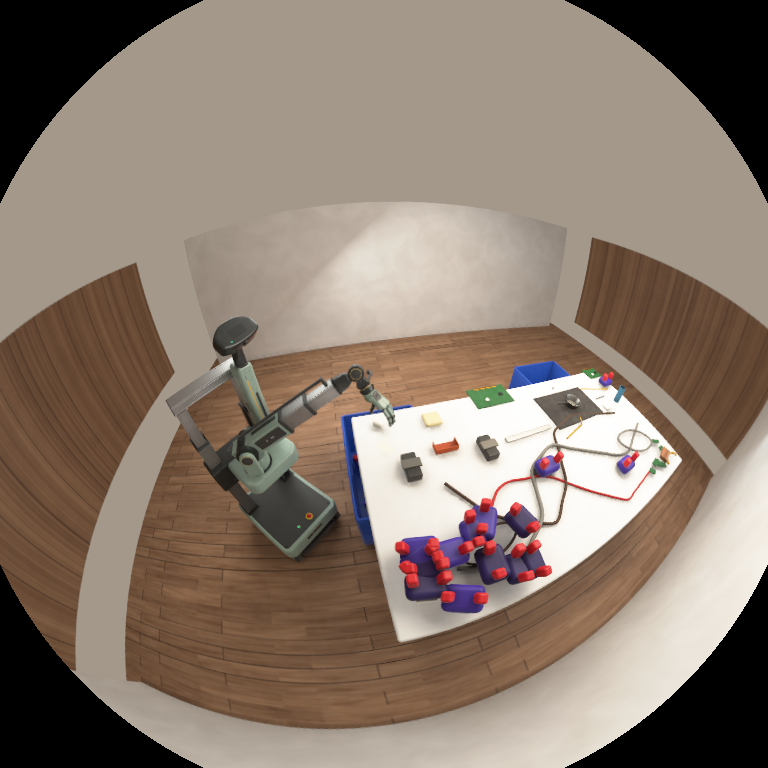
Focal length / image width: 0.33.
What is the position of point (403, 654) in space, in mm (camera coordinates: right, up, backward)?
(110, -1530, -859)

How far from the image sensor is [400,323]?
12.136 feet

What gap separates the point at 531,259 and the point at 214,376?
14.820 feet

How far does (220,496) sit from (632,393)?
17.144ft

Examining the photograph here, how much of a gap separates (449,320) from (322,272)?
2.037 m

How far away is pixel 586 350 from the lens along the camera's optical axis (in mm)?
3532

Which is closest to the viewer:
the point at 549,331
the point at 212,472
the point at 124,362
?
the point at 212,472

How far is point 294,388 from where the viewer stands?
2.909m

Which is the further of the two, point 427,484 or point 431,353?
point 431,353

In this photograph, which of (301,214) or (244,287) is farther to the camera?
(244,287)

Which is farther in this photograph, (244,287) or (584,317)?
(584,317)

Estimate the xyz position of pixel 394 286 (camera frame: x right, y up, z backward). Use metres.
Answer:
(0.144, 1.341, -3.345)

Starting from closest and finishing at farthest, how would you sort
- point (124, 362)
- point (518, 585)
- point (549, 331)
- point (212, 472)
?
point (518, 585) < point (212, 472) < point (124, 362) < point (549, 331)

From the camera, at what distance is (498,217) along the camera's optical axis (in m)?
2.938

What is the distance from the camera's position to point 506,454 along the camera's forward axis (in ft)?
3.788

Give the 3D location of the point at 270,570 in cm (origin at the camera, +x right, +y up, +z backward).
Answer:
(-76.2, -125.3, -127.9)

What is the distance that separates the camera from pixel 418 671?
0.757 m

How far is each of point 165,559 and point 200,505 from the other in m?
0.614

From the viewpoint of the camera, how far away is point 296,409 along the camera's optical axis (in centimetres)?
101.0

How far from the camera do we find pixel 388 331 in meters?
3.737

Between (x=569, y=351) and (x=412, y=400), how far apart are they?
3019mm

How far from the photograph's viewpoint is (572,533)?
756 millimetres

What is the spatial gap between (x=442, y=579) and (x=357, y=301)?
3302mm
